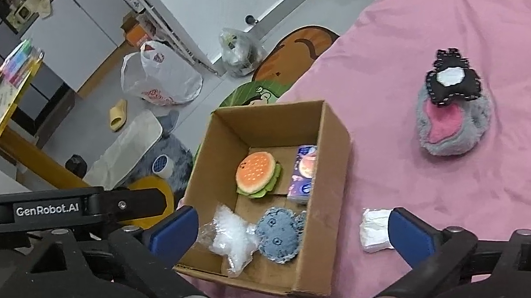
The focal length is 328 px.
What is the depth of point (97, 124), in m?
1.75
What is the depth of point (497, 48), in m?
0.37
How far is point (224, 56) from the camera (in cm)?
128.5
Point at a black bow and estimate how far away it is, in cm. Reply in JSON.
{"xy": [469, 89], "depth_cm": 26.1}
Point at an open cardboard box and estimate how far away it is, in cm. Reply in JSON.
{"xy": [336, 149], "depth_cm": 33.6}
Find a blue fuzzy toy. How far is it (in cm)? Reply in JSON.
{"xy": [280, 235], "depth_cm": 34.3}
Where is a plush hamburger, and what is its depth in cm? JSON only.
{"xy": [257, 178], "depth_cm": 37.9}
